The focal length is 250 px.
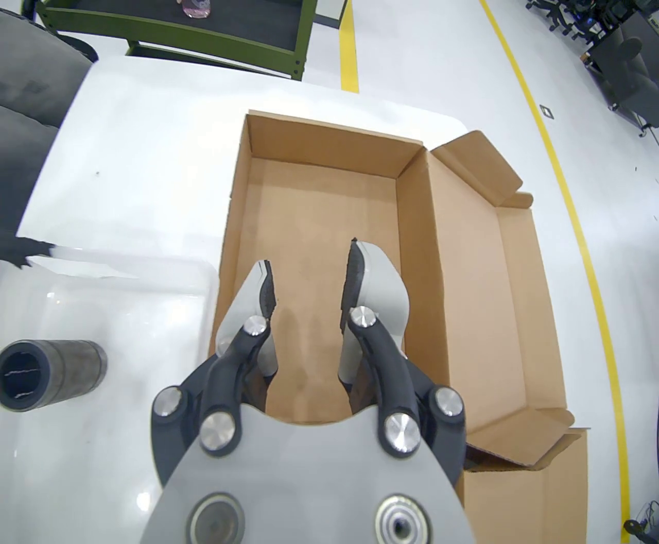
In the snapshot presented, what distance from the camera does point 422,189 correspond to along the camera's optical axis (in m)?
0.292

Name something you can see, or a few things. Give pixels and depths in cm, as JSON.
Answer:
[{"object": "cardboard box", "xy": [319, 190], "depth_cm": 32.2}]

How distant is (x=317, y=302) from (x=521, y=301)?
32.0 centimetres

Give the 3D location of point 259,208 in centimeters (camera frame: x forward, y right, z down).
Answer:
(30.1, -7.5, -6.6)

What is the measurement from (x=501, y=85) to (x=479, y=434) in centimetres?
223.9

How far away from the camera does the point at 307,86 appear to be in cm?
37.0

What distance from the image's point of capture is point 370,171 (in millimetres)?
336

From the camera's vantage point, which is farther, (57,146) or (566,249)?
(566,249)

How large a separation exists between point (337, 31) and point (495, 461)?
74.78 inches

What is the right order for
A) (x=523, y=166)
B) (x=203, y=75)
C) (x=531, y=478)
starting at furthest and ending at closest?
1. (x=523, y=166)
2. (x=203, y=75)
3. (x=531, y=478)

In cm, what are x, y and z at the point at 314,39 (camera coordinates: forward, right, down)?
(128.3, -3.1, -122.1)

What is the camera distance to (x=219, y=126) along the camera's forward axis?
326 millimetres

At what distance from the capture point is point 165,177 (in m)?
0.294

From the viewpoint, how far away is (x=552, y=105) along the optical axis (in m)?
1.687

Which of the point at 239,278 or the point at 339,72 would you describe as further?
the point at 339,72

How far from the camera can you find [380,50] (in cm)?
137.8

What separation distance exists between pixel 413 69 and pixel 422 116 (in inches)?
54.74

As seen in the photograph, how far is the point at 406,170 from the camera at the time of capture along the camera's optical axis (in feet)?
1.071
